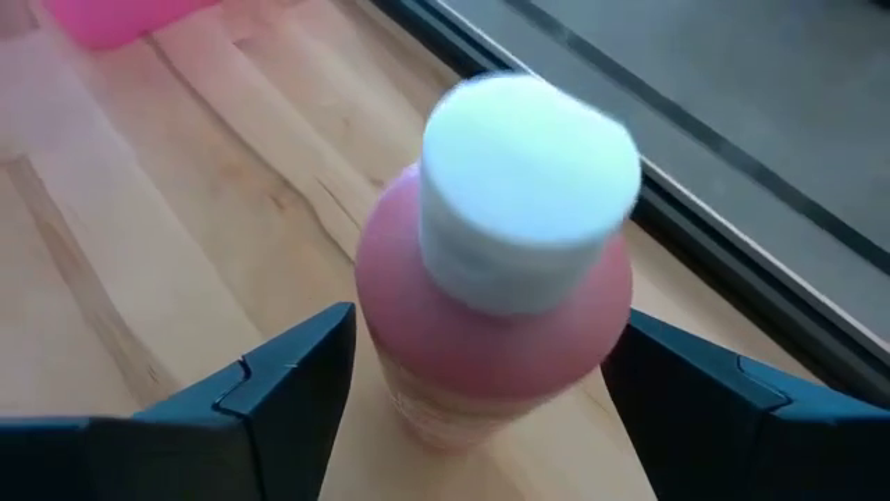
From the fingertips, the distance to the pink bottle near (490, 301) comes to 0.048 meters.
